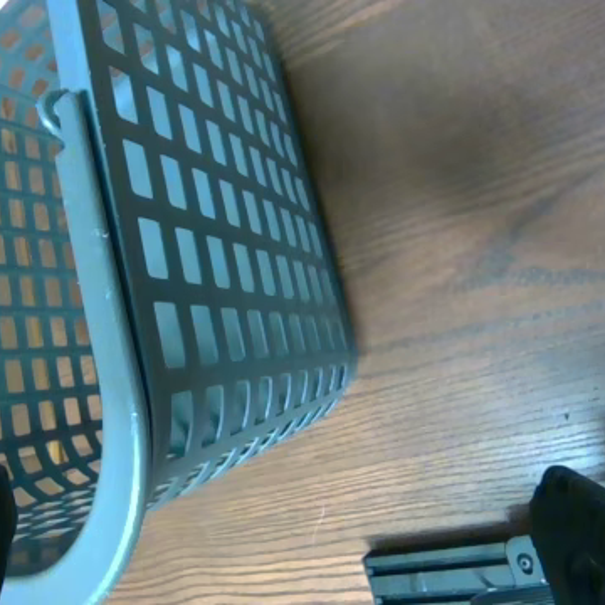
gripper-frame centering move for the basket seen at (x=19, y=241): Left 18.5 centimetres, then down 6.5 centimetres
